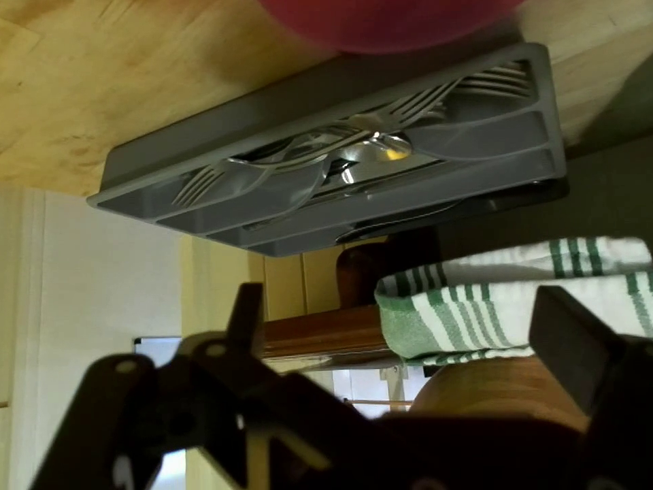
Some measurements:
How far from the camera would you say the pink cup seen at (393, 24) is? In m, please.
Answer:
0.131 m
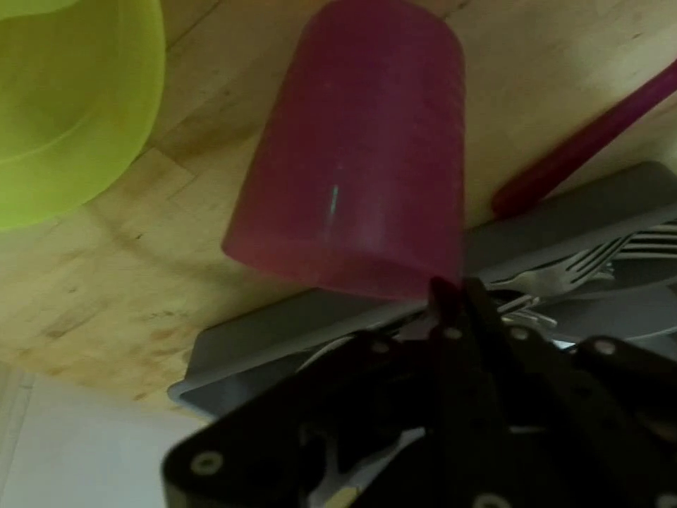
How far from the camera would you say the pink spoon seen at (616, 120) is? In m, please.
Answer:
0.232 m
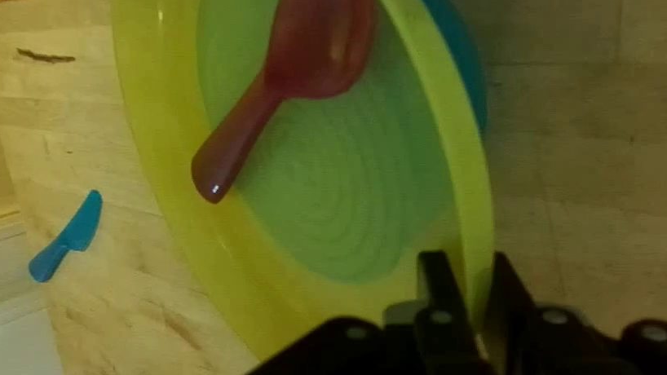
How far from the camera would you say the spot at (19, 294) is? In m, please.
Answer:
1.818 m
